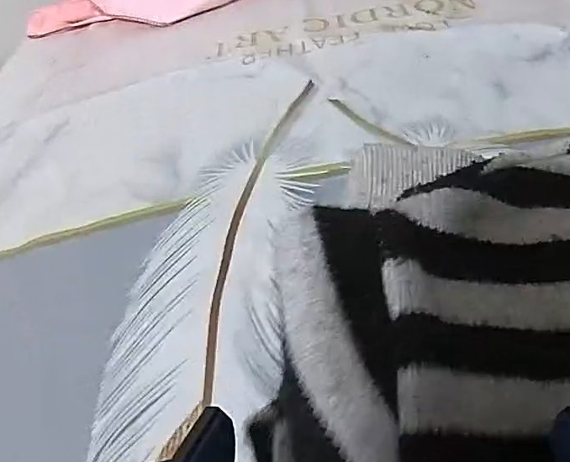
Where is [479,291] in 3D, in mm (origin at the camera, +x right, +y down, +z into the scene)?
(48, 15, 120)

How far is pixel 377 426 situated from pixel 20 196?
11.07 inches

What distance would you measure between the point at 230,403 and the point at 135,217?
115 millimetres

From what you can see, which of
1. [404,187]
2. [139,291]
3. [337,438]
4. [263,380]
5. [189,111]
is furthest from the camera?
[189,111]

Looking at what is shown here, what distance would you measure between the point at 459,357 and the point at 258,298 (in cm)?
10.5

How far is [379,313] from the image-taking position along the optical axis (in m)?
0.112

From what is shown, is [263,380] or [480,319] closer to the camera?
[480,319]

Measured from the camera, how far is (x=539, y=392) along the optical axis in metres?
0.102

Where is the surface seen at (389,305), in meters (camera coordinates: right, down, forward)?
(0.023, 0.017, 0.113)

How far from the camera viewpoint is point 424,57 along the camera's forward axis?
0.275 meters

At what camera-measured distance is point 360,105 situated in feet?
0.854

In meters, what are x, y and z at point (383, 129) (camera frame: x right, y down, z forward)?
(0.046, -0.049, 0.244)

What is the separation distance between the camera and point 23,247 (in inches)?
10.38

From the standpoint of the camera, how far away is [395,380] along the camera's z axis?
0.335 ft

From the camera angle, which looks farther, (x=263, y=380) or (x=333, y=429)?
(x=263, y=380)

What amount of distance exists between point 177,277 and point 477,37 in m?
0.216

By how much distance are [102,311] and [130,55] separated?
0.236 metres

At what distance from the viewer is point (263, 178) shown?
0.797ft

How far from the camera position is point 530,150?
8.38 inches

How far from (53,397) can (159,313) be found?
0.060m

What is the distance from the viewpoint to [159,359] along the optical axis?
0.641ft

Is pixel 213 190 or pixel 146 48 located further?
pixel 146 48

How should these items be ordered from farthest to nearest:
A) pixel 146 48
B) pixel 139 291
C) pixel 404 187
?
pixel 146 48, pixel 139 291, pixel 404 187
